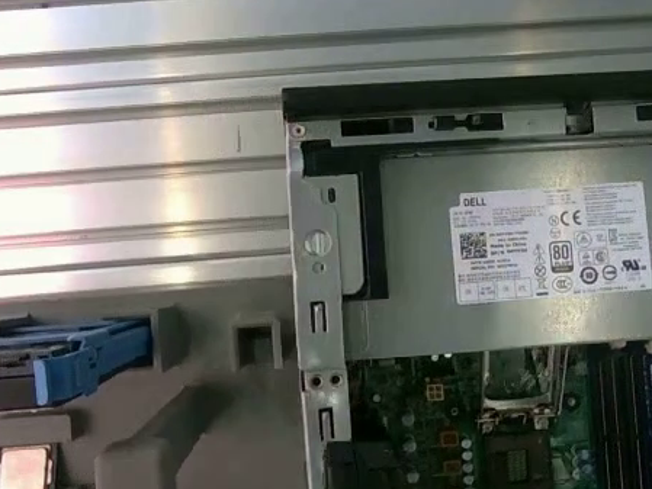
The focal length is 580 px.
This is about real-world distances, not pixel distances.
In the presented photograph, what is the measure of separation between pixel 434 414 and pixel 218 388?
13.7 cm

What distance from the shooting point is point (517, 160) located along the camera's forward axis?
0.224m

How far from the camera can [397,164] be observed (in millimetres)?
222

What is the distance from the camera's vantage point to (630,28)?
39.8 centimetres

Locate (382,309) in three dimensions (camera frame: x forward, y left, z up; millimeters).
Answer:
(220, -21, -25)

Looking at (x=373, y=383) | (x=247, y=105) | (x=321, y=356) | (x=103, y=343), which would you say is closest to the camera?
(x=321, y=356)

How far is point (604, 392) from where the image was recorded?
359 millimetres

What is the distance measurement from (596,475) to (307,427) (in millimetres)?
250

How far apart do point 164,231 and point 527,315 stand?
24.3 centimetres

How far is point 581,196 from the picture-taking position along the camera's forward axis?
22.4 centimetres

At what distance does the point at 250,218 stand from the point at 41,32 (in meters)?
0.189

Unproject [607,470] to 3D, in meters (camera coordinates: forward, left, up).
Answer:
(0.357, -0.175, -0.141)

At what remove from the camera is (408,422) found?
0.351 meters

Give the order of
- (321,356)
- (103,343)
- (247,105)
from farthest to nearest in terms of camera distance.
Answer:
1. (247,105)
2. (103,343)
3. (321,356)

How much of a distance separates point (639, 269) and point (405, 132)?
106 millimetres

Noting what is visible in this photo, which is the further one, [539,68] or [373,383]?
[539,68]

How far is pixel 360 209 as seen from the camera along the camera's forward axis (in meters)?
0.211

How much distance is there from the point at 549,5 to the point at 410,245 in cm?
27.0

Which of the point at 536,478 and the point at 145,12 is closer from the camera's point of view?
the point at 536,478

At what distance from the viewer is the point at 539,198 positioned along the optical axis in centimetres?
22.4

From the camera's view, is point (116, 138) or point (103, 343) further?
point (116, 138)

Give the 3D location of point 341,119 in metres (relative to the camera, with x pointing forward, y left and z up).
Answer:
(0.213, -0.006, 0.046)

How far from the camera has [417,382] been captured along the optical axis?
35.8 cm
